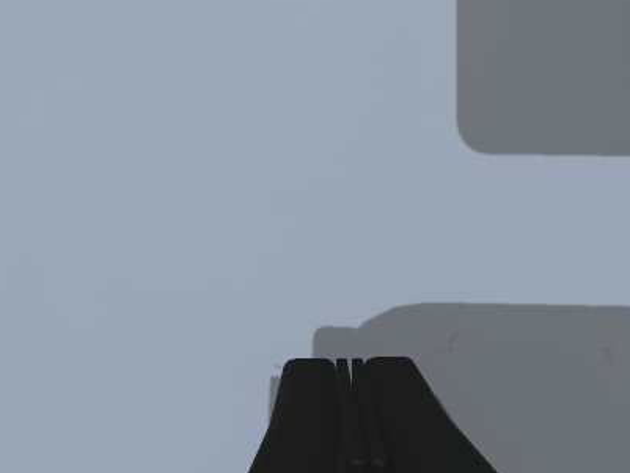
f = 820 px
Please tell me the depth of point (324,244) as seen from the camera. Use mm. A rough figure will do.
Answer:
153 millimetres
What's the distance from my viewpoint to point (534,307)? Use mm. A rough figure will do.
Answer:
150 millimetres
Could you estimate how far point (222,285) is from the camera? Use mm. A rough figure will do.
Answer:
155 millimetres
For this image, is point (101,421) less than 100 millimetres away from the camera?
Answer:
No
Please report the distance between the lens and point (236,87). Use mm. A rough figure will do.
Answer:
154 millimetres
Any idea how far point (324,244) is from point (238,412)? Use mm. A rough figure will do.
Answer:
36 millimetres
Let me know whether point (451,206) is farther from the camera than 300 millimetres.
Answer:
No
